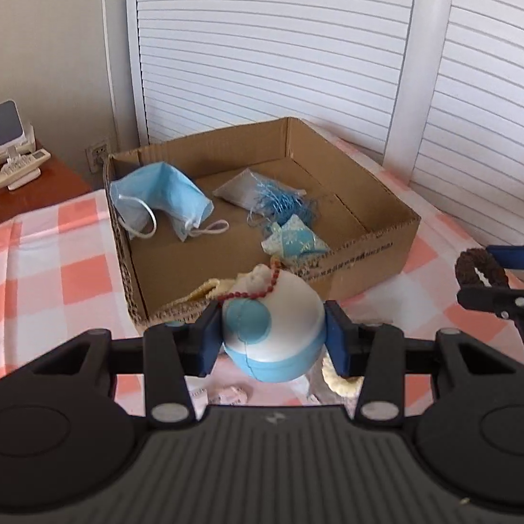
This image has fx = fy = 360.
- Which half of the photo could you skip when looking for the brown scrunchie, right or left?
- Left.
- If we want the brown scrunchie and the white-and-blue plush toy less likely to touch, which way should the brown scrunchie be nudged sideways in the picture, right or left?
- Right.
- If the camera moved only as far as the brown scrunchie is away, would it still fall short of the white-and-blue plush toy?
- No.
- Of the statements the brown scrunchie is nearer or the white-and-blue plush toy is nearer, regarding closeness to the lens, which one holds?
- The white-and-blue plush toy is nearer.
